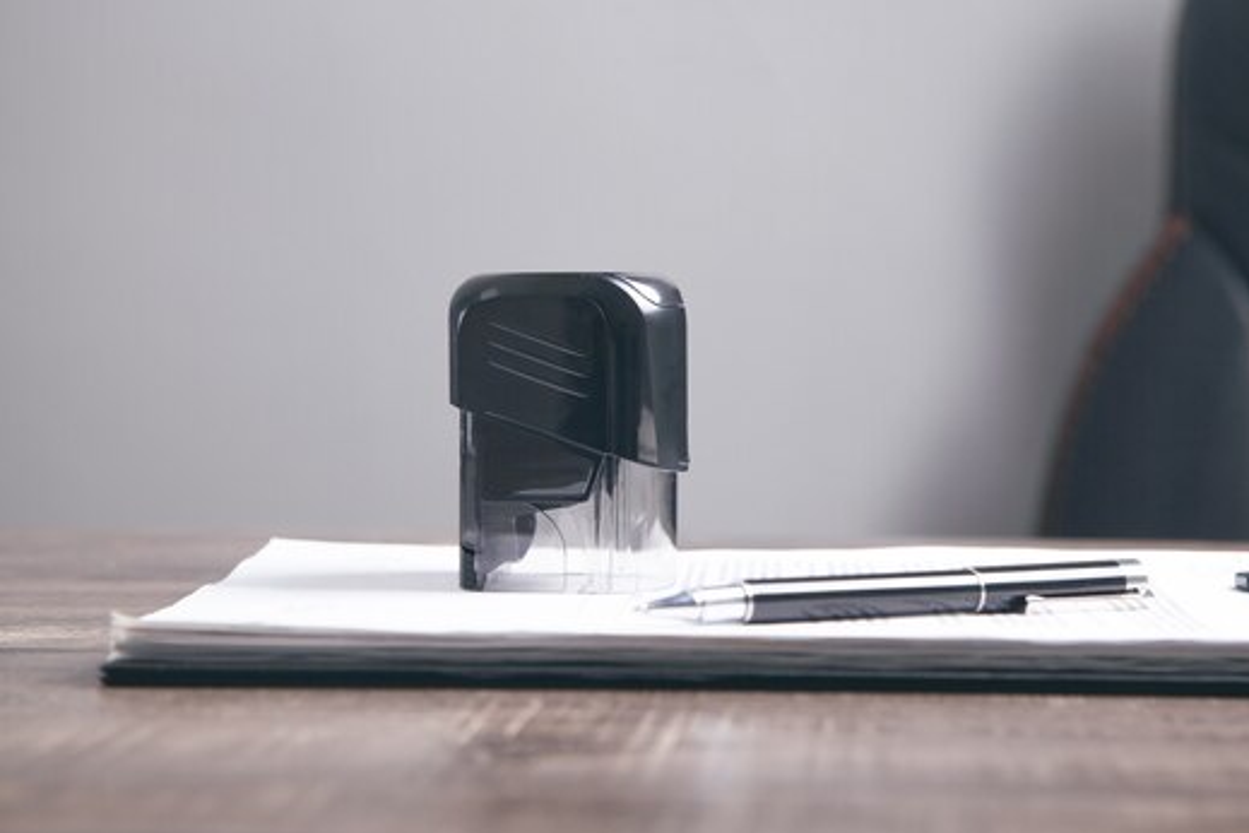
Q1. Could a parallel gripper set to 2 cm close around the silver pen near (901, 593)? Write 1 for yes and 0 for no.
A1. 1

